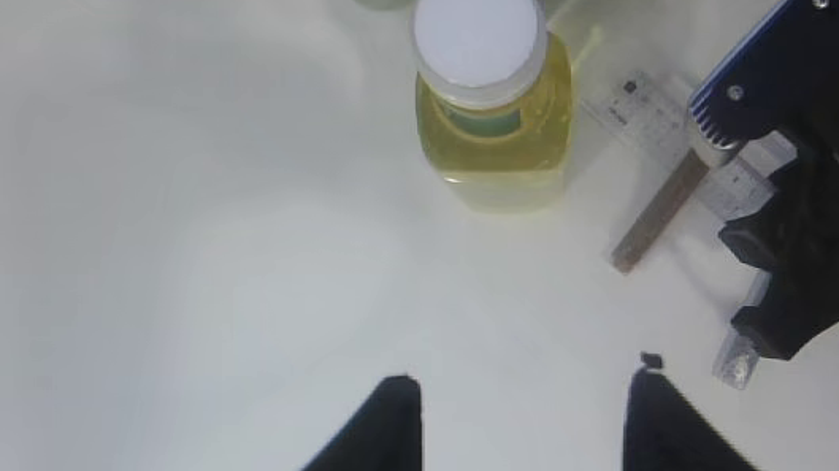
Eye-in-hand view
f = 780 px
(1) How far past the fingertips, in the pointing direction, is the bottle at (495, 102) in cm?
Solution: about 13.5 cm
(2) The bottle at (495, 102): lateral and vertical shift needed to align the TCP in cm?
Solution: left by 0.7 cm, up by 2.2 cm
